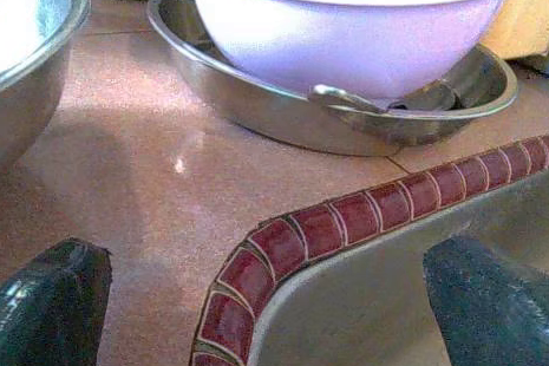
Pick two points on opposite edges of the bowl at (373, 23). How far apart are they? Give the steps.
Actual span ≈ 11.6 cm
Opposite edges: (204, 23), (489, 23)
Span in the image = 489 − 204 = 285 px
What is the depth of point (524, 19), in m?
0.27
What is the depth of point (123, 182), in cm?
17.3
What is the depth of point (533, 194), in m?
0.26
